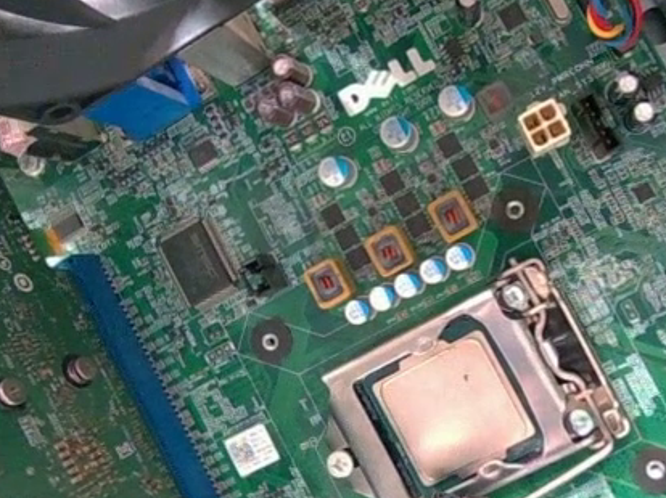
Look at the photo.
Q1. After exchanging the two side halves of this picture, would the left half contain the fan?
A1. No.

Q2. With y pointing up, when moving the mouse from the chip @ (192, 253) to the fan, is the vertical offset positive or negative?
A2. Positive.

